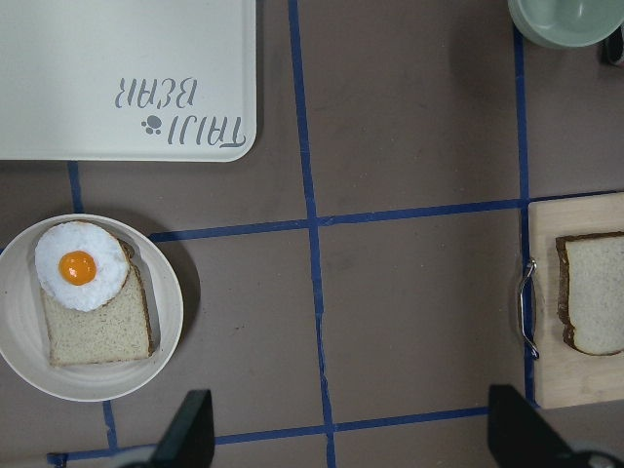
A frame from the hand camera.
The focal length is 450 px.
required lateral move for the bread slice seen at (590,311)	right
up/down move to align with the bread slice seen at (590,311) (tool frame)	down 63 millimetres
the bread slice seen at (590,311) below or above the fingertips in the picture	above
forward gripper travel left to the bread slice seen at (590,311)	327 millimetres
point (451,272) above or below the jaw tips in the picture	above
